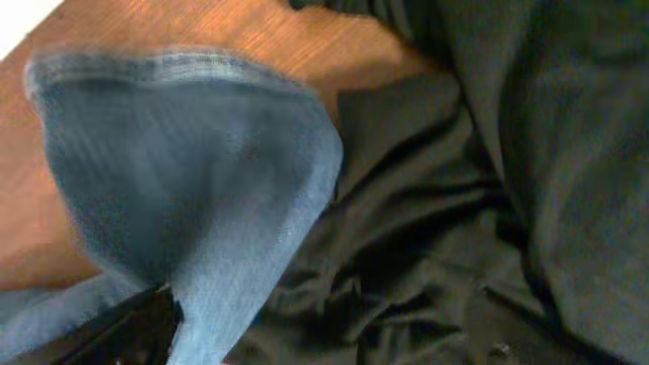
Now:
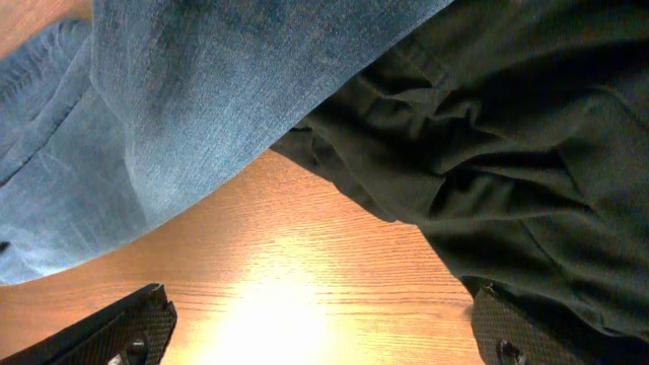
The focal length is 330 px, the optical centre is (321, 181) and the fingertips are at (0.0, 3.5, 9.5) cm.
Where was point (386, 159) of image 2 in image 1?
[307, 343]
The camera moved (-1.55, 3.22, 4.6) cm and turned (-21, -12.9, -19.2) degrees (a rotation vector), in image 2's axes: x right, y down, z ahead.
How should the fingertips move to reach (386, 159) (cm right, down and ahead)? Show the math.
In image 1: (307, 343)
Lens distortion: small
Without the rotation = (307, 343) rotated by (21, 12.9, 19.2) degrees = (350, 212)
Parallax in y = 212 - 159 = 53 px
Pixels from centre = 212 - 181 = 31 px
Depth = (focal length * move down - pixels from centre * move ahead) / parallax = (330 * 3.22 - 31 * 4.6) / 53 = (1062.6 - 142.6) / 53 = 920 / 53 = 17.4 cm
Right of the camera = (x - centre x) * depth / focal length = (386 - 321) * 17.4 / 330 = 3.4 cm
Down from the camera = (y - centre y) * depth / focal length = (159 - 181) * 17.4 / 330 = -1.2 cm
From the fingertips = (right, down, depth) - fingertips = (3.4, -1.2, 17.4) - (0.0, 3.5, 9.5) = (3.4, -4.7, 7.9) cm
If I closed now, would that point be between the fingertips? no
